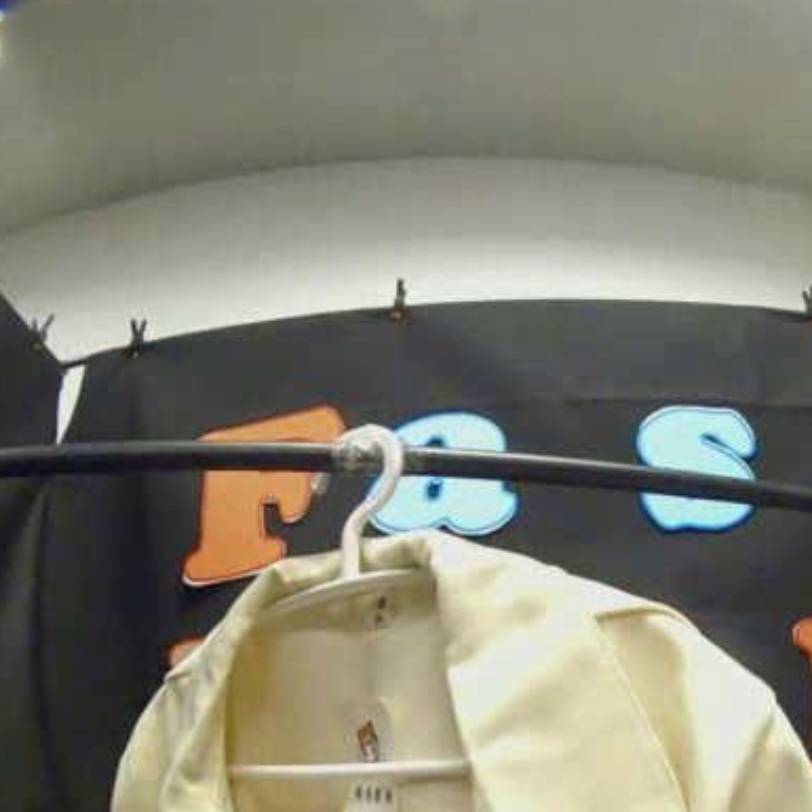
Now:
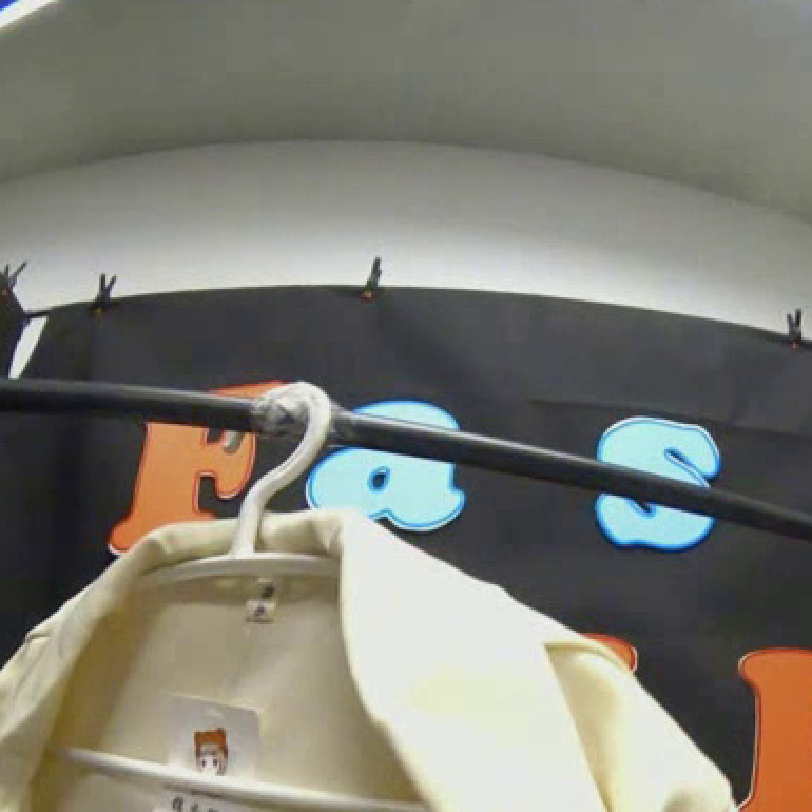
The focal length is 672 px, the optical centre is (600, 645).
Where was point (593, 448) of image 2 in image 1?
[633, 439]
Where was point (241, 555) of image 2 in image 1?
[350, 578]
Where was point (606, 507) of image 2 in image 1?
[650, 499]
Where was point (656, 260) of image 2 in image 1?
[670, 249]
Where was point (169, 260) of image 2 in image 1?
[196, 298]
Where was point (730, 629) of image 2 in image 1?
[782, 601]
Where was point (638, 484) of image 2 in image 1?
[670, 482]
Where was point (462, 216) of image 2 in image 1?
[474, 226]
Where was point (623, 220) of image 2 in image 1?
[630, 213]
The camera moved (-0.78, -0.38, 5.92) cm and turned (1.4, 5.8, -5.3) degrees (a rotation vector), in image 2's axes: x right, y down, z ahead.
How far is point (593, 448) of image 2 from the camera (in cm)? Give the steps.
Match in image 1: (633, 439)
Lens distortion: too large to triangulate
Estimated depth ≈ 106.7 cm
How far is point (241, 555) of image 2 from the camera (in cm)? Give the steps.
Match in image 1: (350, 578)
Lens distortion: too large to triangulate
Estimated depth ≈ 24.9 cm
